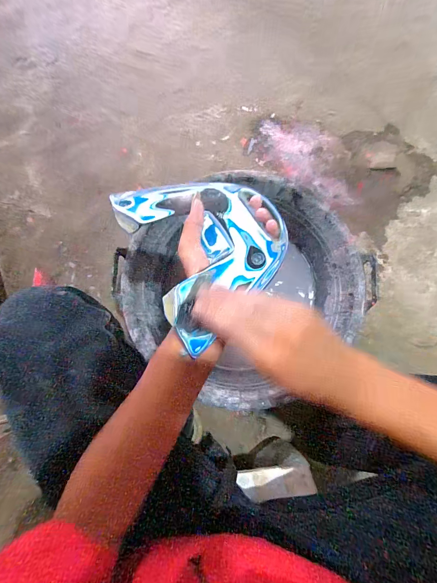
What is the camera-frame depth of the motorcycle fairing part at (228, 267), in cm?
32.3
